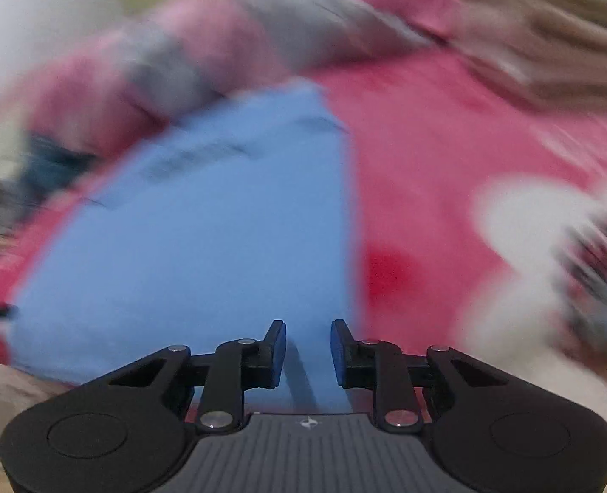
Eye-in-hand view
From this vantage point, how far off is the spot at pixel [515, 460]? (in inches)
1.4 in
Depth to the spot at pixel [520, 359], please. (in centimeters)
11.8 cm
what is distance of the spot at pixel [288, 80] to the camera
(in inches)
24.1 in
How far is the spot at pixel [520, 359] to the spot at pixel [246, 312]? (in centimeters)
14.8 cm
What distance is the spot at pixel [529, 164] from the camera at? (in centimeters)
21.6 cm
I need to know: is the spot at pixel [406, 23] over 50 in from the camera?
no
